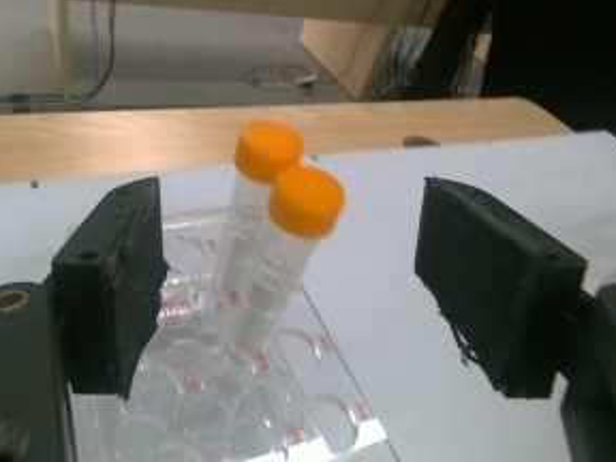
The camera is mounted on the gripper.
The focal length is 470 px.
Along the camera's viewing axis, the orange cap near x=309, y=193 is 12.9cm out.
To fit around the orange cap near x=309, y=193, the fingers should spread 1.9cm.
